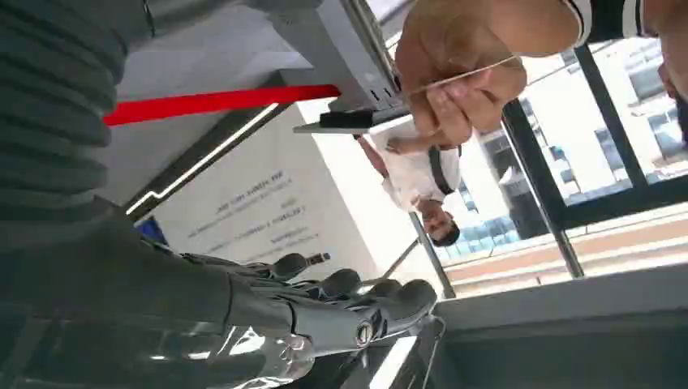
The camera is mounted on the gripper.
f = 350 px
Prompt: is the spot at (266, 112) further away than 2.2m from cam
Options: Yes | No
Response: Yes

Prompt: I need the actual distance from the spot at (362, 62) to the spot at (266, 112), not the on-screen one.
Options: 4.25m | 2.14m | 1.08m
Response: 2.14m

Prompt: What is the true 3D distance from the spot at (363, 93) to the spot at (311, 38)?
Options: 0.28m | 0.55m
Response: 0.28m

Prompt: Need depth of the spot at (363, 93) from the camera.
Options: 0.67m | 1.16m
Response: 1.16m

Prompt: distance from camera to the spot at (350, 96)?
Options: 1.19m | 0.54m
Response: 1.19m

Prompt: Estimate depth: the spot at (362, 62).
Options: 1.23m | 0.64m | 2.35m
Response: 1.23m

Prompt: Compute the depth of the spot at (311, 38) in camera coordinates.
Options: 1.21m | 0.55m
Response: 1.21m

